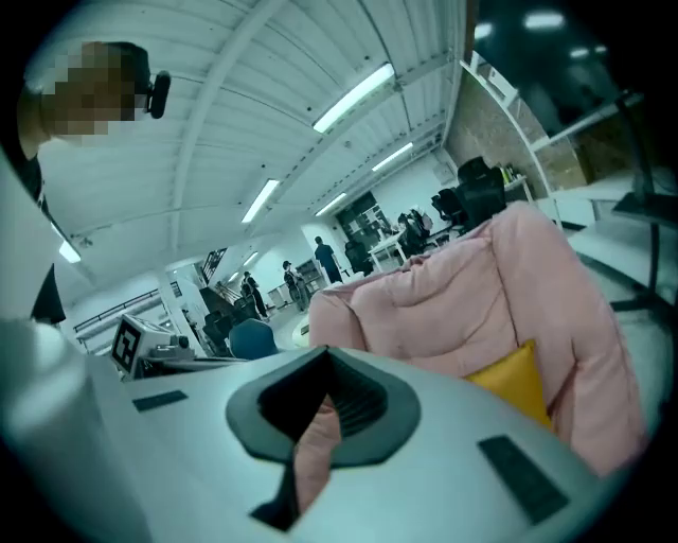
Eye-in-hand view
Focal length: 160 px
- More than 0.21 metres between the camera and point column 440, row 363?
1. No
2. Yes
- 2
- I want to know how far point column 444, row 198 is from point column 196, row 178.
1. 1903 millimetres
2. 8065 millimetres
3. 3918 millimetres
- 3
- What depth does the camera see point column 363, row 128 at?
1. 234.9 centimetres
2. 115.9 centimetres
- 1
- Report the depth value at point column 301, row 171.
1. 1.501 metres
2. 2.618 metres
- 2
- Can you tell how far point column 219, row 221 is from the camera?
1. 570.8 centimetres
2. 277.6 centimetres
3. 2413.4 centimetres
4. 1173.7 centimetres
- 2
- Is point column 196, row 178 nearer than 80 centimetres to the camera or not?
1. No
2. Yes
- 1
